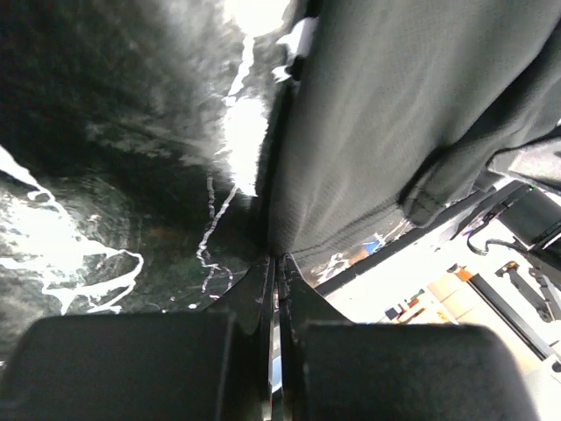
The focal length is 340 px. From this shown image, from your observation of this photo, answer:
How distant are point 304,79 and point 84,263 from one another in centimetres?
7.6

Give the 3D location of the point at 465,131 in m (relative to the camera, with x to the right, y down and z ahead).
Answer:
(0.091, -0.041, 0.168)

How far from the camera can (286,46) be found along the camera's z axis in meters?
0.08

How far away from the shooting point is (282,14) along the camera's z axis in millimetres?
70

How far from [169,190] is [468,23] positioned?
107 millimetres

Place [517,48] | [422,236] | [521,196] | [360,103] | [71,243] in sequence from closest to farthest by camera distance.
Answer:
[71,243] → [360,103] → [517,48] → [422,236] → [521,196]

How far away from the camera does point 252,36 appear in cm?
7.0

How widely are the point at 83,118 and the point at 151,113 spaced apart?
0.01 m

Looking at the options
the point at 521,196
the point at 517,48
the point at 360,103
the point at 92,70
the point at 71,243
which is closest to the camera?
the point at 92,70

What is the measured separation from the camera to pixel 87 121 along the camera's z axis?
0.06 meters

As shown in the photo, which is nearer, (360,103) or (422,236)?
(360,103)

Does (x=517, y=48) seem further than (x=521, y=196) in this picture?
No

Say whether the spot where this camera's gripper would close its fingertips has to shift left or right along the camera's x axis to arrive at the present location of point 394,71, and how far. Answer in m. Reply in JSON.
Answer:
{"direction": "right", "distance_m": 0.037}

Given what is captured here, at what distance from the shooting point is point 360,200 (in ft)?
0.55

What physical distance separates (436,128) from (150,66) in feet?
0.44

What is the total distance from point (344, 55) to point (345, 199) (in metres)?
0.08

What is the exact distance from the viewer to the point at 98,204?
0.08 meters

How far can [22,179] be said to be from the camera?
2.52 inches

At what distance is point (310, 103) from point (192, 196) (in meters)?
0.04

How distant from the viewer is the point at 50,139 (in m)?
0.06

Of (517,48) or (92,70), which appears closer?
(92,70)

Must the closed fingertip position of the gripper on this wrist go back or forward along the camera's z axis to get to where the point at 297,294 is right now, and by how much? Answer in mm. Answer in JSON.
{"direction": "back", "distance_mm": 56}

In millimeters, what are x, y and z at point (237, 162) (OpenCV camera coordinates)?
(-13, -14, 97)

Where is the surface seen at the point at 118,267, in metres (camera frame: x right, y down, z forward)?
(-0.049, 0.016, 0.101)

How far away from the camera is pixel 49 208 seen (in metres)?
0.07

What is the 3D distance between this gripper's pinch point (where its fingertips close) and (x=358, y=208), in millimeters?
52

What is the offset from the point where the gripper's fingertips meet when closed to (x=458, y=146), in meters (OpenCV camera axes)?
(0.093, -0.054, 0.026)
